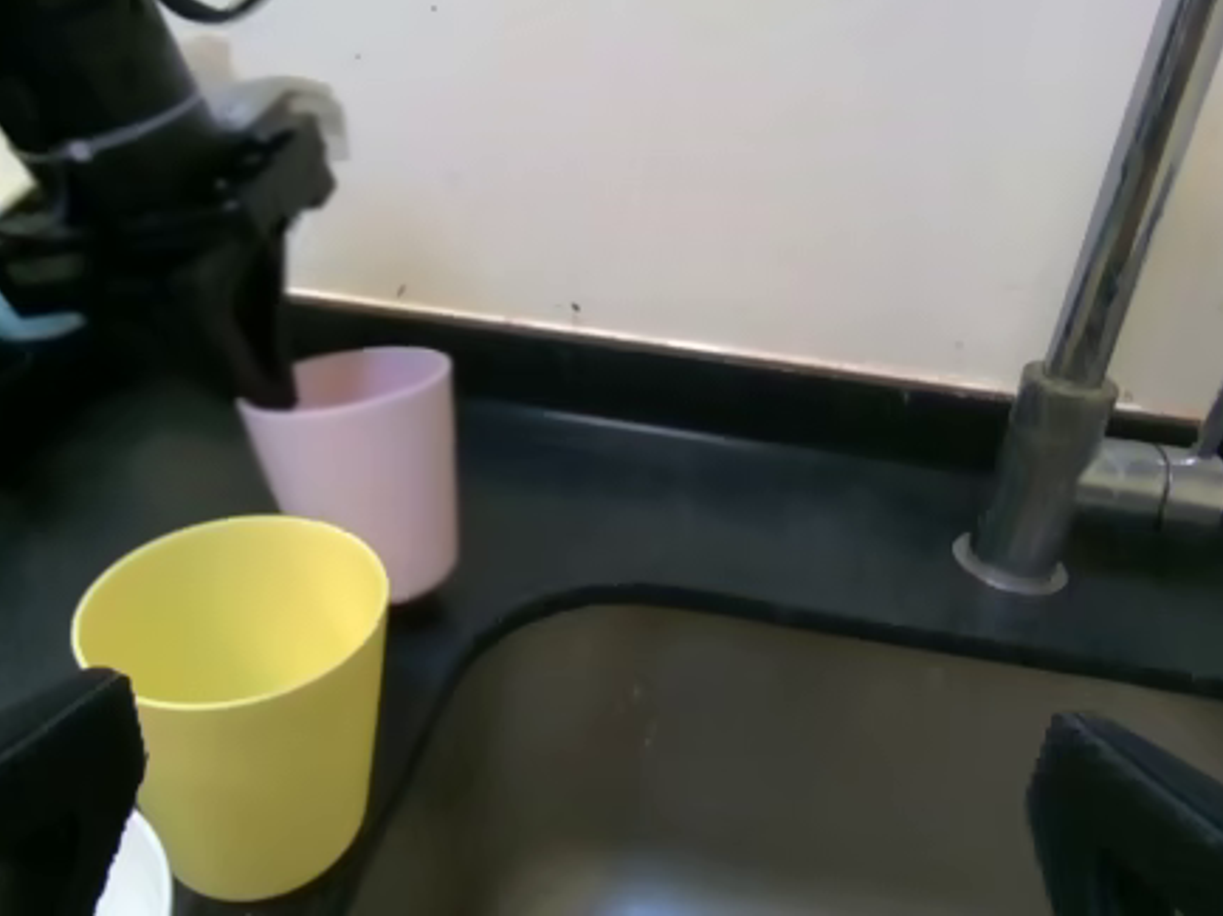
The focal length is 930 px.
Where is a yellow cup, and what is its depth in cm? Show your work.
Position in the image: (235, 615)
Opposite edges: (193, 527), (336, 858)
Apparent size = √((336 − 193)² + (858 − 527)²) = 361 px
Physical size ≈ 10.2 cm
Distance from the camera = focal length × physical size ÷ apparent size = 930 × 10.2 ÷ 361 = 26.3 cm
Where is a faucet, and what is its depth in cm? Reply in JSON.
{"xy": [1069, 469], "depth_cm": 38.7}
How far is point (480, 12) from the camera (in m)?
0.461
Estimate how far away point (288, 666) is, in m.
0.287
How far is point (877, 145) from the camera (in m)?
0.457
